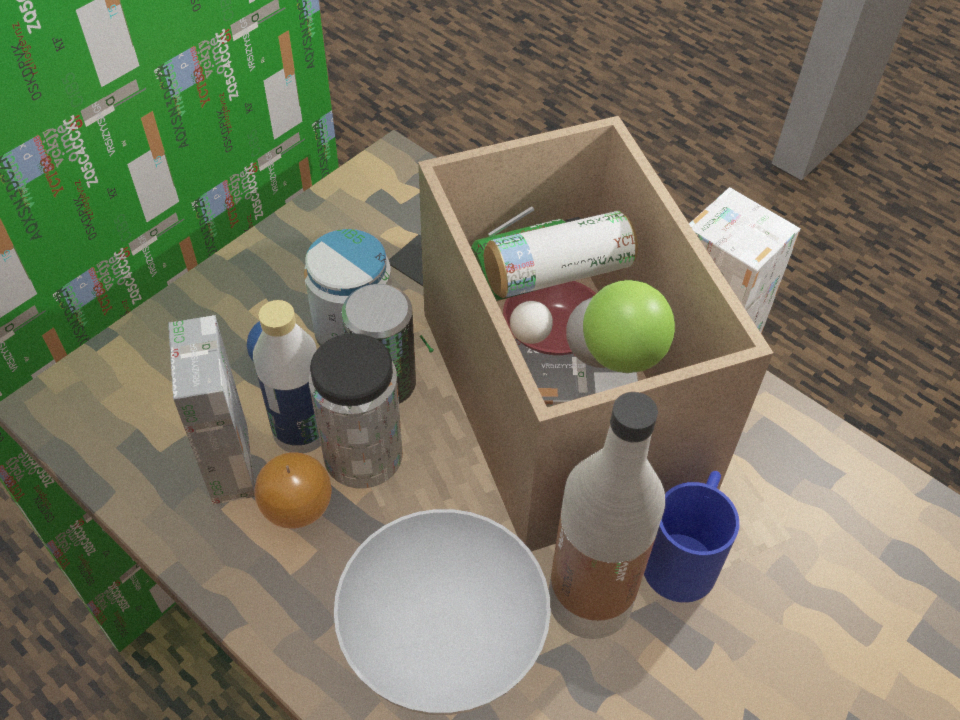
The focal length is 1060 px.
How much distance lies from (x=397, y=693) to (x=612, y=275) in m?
0.481

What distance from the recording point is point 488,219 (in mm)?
1043

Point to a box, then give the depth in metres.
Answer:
(211, 408), 0.879 metres

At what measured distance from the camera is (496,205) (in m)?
1.031

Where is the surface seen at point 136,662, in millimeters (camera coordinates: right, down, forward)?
(-578, 509, 1781)

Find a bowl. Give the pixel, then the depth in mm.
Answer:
(442, 611), 934 mm

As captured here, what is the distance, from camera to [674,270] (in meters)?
0.954

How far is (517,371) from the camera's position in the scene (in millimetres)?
825

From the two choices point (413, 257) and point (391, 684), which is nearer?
point (391, 684)

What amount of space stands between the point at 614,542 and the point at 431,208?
14.13 inches

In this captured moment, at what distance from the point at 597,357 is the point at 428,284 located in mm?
253

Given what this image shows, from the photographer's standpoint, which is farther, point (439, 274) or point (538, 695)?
point (439, 274)

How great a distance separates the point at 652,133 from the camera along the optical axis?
260.0cm

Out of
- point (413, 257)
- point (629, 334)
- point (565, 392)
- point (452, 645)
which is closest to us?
point (629, 334)

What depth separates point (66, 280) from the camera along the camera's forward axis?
1223 millimetres

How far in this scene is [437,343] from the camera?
111.2cm

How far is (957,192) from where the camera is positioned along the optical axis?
249.3cm

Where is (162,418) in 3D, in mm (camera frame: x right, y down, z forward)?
(-317, 58, 1055)

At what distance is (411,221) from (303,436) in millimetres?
329
